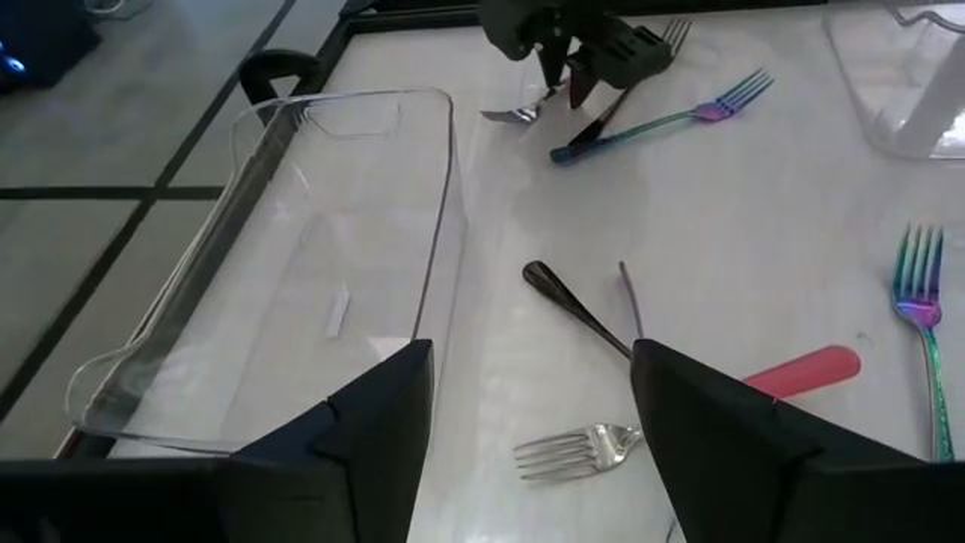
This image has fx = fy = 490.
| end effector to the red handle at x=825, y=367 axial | 14.0 cm |
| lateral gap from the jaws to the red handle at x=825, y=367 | 17.8 cm to the right |
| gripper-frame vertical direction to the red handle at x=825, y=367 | down |
